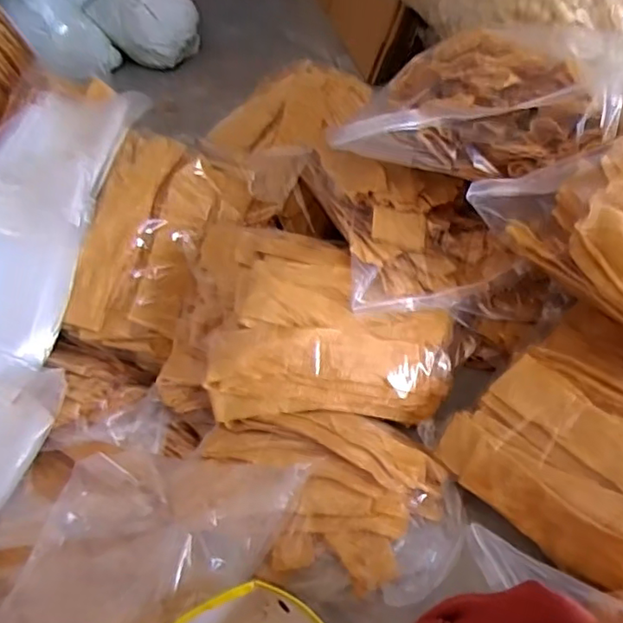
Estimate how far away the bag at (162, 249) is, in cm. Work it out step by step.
Edges: (201, 150), (110, 353)
Physical span ≈ 37.9 cm
Span in pixels = √((201 − 110)² + (353 − 150)²) = 222 px
Focal length ≈ 580 px
Distance from the camera = focal length × physical span / span in pixels = 580 × 37.9 / 222 = 99.0 cm
